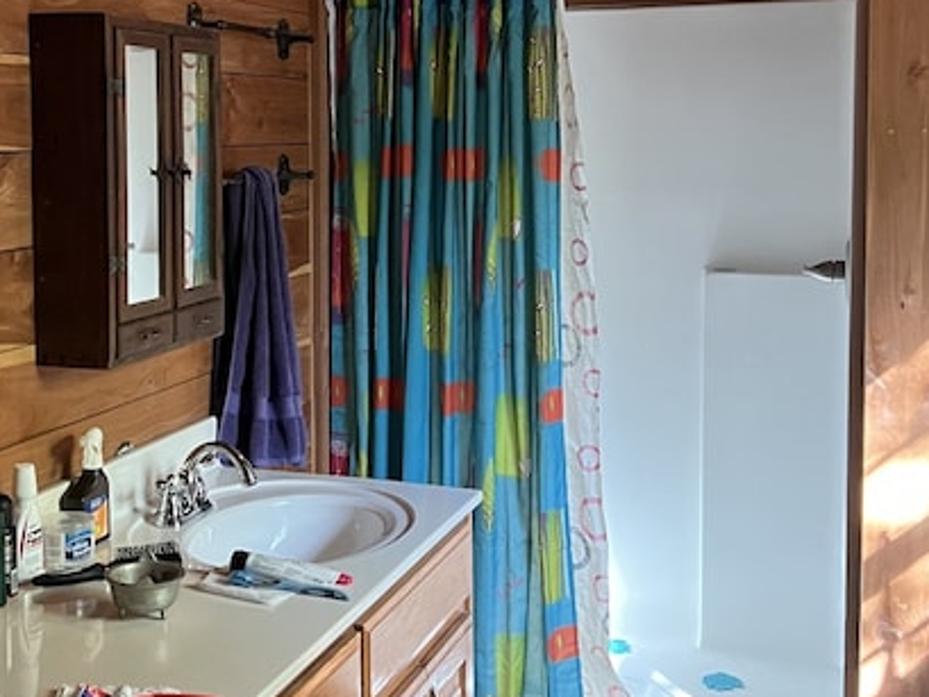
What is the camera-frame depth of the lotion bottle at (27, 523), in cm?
202.0
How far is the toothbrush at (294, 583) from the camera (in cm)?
203.3
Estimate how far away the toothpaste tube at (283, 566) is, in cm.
208.8
